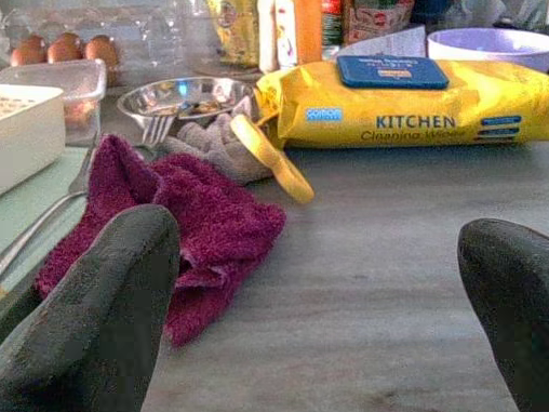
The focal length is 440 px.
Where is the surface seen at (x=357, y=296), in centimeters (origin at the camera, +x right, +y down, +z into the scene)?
(4.3, 4.8, 23.0)

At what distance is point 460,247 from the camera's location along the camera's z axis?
0.096 m

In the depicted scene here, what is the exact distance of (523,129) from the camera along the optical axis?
0.332m

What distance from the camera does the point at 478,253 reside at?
0.088 metres

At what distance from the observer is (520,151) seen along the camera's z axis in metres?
0.368

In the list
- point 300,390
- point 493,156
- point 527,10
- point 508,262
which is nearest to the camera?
point 508,262

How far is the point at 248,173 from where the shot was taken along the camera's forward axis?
1.067 feet

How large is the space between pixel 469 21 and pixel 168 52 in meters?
0.399

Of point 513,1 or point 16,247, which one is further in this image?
point 513,1

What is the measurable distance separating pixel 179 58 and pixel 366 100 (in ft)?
1.174

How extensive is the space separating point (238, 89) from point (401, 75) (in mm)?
182

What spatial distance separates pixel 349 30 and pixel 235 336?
419 mm

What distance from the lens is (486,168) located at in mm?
343

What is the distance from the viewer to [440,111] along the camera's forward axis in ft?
1.086

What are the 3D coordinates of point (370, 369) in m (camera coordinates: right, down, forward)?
(0.042, 0.072, 0.192)

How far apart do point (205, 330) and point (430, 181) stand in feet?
0.674

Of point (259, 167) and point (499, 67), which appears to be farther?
point (499, 67)

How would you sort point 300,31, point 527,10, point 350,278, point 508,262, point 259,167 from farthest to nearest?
point 527,10
point 300,31
point 259,167
point 350,278
point 508,262

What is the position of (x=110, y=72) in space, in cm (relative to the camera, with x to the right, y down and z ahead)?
(-20.6, -16.8, 56.1)

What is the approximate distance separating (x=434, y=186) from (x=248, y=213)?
159 millimetres

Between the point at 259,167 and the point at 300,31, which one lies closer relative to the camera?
the point at 259,167

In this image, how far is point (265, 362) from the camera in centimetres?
19.8

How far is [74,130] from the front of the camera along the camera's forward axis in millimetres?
409
